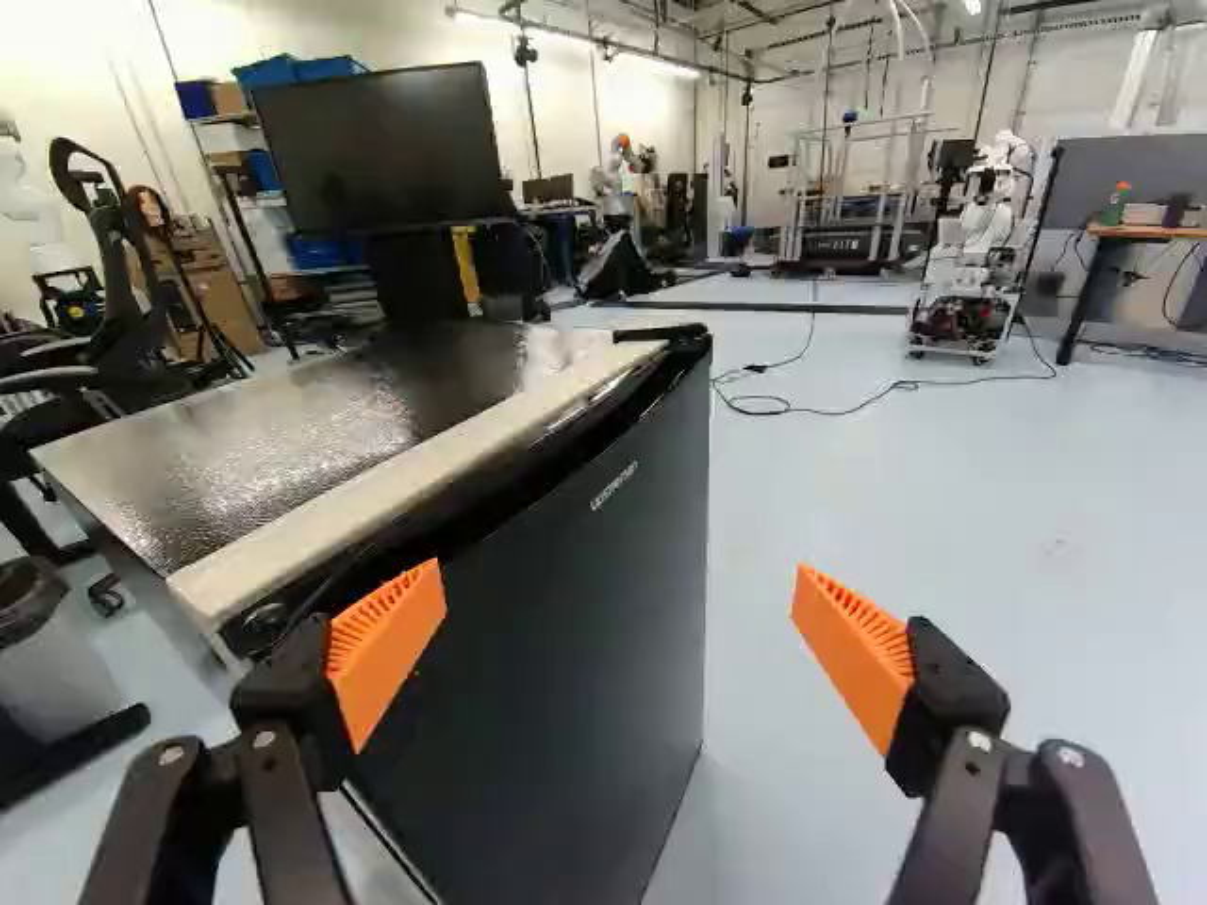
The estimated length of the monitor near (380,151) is 1.6 m.
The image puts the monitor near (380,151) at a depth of 3.3 m.
